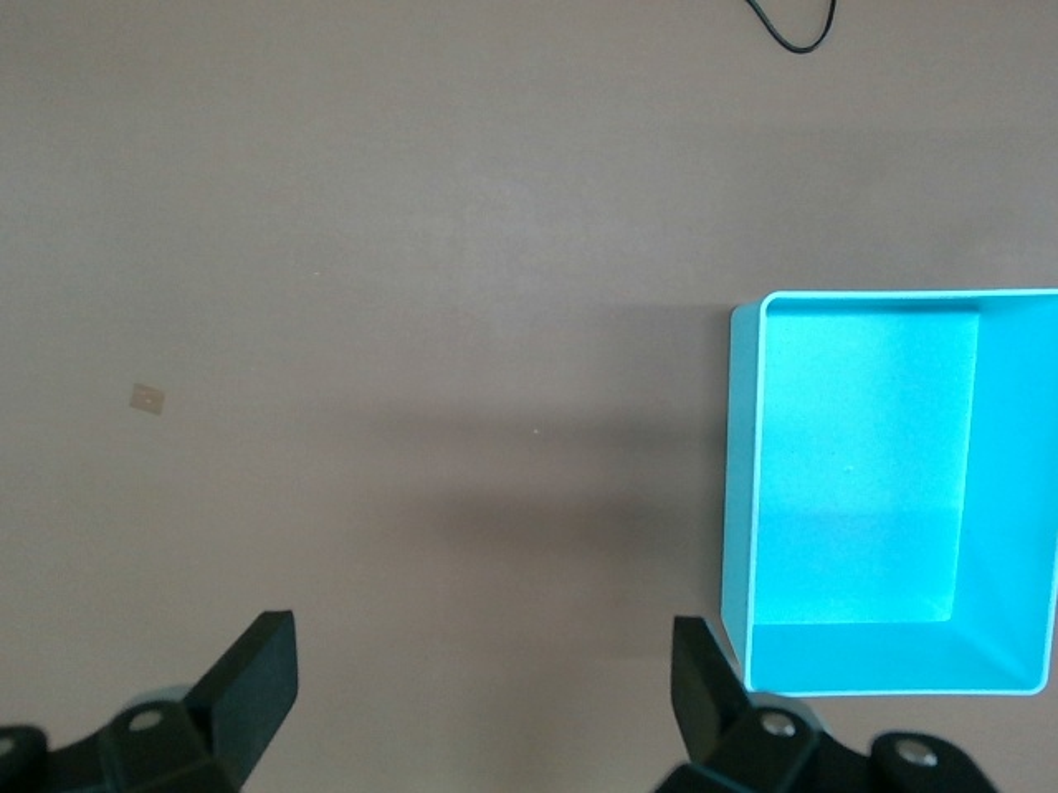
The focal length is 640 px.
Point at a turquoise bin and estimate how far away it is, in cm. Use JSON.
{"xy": [893, 498], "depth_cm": 58.7}
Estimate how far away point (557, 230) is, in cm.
55.7
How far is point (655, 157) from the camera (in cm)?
54.8
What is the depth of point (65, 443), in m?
0.58
